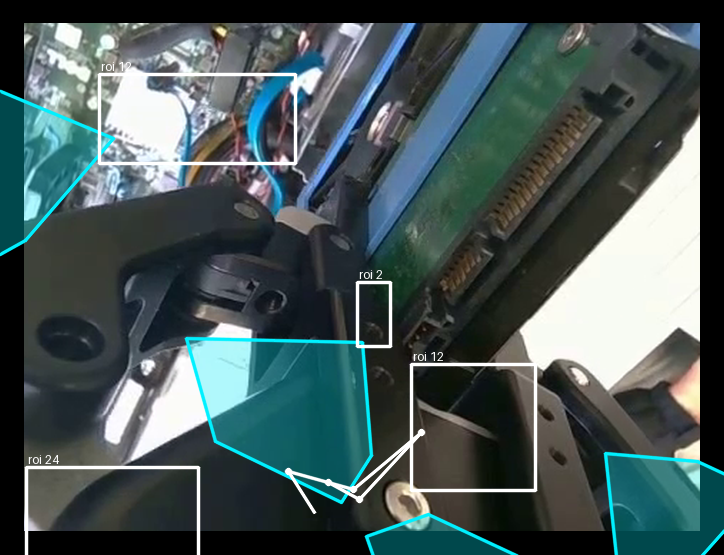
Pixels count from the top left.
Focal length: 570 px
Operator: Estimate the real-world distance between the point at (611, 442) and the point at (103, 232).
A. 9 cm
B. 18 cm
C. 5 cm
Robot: A
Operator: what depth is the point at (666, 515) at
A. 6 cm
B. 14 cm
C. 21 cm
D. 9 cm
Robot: D
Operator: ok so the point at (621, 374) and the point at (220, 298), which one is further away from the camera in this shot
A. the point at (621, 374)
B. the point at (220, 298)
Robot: A
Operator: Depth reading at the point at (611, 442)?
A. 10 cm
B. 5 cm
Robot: A
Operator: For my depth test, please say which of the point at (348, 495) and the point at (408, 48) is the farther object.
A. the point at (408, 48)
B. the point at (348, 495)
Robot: A
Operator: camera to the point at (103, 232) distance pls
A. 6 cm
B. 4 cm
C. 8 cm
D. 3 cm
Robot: C
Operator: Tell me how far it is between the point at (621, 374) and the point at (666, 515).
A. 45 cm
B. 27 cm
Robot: A
